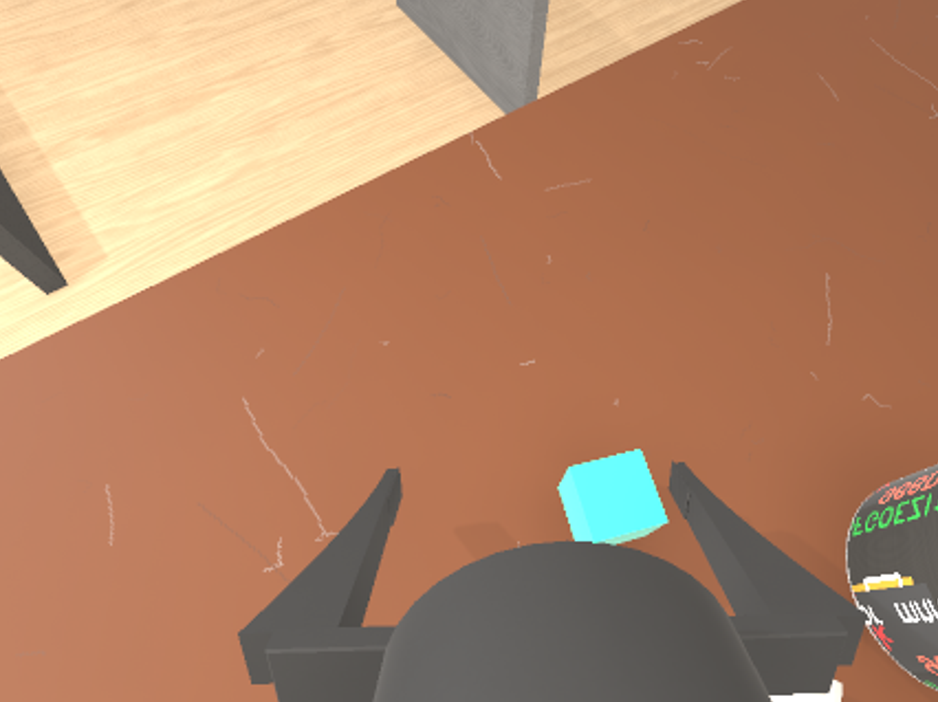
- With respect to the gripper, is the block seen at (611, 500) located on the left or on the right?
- right
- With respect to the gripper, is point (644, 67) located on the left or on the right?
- right
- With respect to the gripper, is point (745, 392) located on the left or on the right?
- right
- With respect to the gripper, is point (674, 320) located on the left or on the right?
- right
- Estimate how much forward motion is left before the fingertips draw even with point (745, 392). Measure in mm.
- 44 millimetres
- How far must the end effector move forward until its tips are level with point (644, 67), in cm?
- 17.6 centimetres
